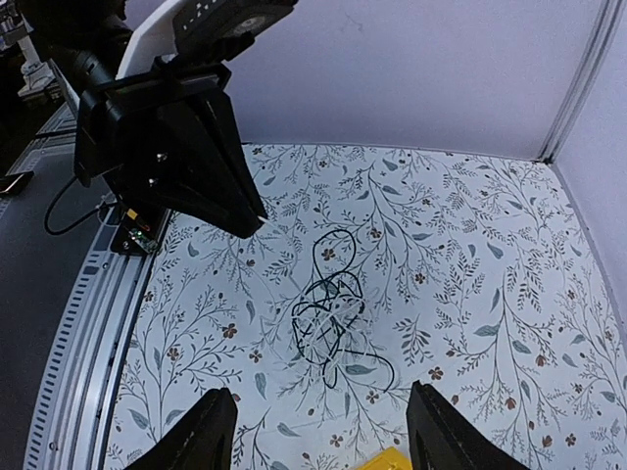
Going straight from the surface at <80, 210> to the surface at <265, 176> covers 0.353 m.
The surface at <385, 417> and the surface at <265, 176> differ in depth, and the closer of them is the surface at <385, 417>.
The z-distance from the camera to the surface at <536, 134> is 0.580 m.
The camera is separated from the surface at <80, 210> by 0.509 m.
